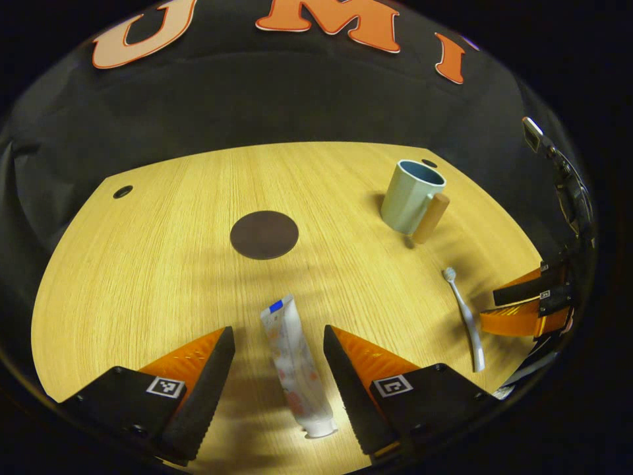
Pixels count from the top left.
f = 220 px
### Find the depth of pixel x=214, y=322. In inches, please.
6.1 in

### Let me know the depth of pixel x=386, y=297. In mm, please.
197 mm

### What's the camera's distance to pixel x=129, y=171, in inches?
13.1 in

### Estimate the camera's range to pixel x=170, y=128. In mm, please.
308 mm

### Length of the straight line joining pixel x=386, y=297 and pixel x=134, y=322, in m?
0.255 m

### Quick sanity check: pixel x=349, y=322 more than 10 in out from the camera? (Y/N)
N

